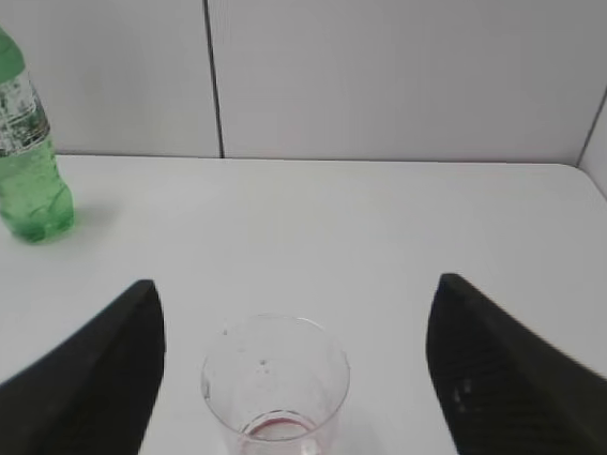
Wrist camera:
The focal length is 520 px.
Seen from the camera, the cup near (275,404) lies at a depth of 13.5 inches.
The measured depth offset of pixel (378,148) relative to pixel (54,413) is 19.1 inches.
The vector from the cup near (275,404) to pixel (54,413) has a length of 11.4 inches.
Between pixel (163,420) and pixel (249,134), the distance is 12.0 inches.
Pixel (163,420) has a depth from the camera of 13.3 inches.
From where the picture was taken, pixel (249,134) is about 21.6 inches away.
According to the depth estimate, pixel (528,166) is 21.8 inches from the camera.
